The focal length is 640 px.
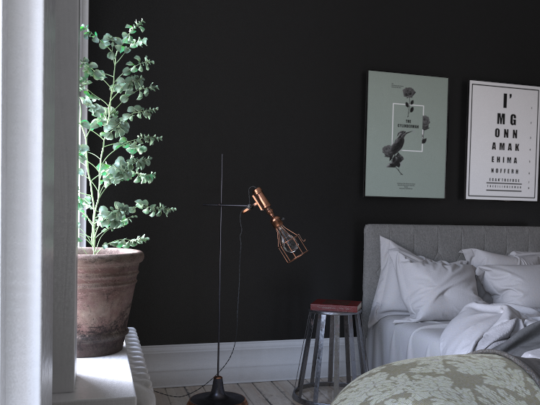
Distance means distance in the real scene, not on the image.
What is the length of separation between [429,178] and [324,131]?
1034 mm

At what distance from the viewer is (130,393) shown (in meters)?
1.72

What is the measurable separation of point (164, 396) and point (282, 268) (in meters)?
1.36

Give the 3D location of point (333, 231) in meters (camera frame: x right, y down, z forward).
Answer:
(0.54, 0.24, 5.35)

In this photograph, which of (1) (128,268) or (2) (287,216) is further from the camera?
(2) (287,216)

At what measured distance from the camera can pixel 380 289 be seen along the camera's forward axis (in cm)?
514

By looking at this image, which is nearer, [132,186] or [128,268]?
[128,268]

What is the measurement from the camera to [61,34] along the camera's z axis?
172 cm

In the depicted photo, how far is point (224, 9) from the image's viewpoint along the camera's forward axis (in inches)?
201

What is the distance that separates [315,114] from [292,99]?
0.73ft

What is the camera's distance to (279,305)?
5.23 metres

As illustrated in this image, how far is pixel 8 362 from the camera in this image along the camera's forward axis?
0.64 meters

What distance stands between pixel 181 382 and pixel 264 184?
66.6 inches

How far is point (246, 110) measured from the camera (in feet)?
16.9

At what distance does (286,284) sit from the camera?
5.24m

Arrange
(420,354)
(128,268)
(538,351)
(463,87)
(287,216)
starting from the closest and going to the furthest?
(128,268) < (538,351) < (420,354) < (287,216) < (463,87)

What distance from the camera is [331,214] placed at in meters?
5.34

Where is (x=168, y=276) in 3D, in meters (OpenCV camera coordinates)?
(-0.79, 0.58, 5.00)

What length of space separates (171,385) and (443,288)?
7.32ft

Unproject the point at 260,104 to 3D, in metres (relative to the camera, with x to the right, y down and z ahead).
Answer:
(-0.07, -0.79, 5.19)

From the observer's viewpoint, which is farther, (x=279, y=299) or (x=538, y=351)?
(x=279, y=299)

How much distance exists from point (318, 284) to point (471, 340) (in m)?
1.72

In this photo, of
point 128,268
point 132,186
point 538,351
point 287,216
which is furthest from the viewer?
point 287,216
